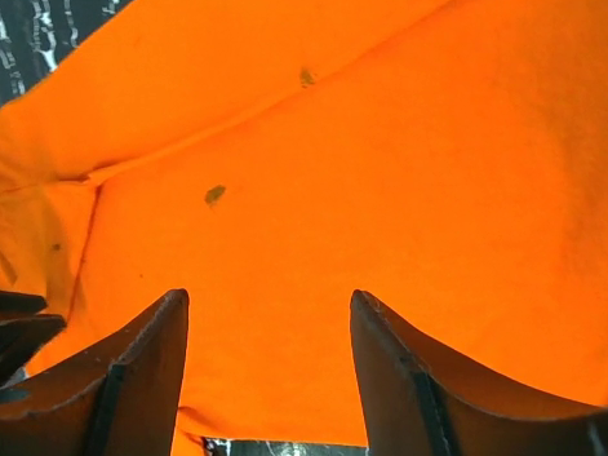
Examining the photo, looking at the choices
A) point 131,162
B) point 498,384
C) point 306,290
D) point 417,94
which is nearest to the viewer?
point 498,384

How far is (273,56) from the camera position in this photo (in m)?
0.295

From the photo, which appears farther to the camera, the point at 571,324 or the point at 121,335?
the point at 571,324

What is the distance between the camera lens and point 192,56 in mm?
323

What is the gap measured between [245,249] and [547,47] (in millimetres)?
208

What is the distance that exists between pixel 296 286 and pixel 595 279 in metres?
0.166

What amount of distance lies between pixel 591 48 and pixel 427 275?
131mm

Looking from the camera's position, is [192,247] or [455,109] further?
[192,247]

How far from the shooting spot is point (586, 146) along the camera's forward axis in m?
0.230

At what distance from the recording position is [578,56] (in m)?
0.225

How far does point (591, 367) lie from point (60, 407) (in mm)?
258

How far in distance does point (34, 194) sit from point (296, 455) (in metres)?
0.318

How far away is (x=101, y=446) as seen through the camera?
7.3cm

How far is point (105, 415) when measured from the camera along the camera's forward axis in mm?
74

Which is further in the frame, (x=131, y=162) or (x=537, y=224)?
(x=131, y=162)

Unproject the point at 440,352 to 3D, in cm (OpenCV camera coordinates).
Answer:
(2.6, 2.4, 9.7)

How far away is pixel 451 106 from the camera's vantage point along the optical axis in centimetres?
25.6

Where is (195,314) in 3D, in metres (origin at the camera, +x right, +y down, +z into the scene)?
(-0.083, 0.066, 0.381)

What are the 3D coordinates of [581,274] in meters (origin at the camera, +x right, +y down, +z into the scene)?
(0.131, 0.022, 0.244)

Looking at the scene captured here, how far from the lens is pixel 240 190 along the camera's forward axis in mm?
332

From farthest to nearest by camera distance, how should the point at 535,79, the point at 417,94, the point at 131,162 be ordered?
1. the point at 131,162
2. the point at 417,94
3. the point at 535,79

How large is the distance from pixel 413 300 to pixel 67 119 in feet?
1.000

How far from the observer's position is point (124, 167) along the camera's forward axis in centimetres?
37.7
